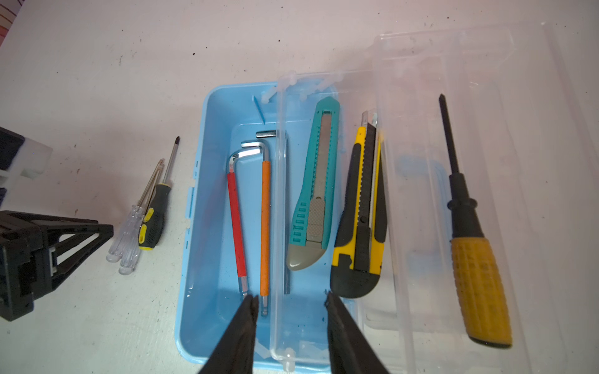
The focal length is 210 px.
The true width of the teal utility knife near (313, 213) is 1 inch.
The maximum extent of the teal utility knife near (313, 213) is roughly 6 inches.
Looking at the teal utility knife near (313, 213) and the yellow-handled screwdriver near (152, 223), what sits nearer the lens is the teal utility knife.
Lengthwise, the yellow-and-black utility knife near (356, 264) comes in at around 5 inches.
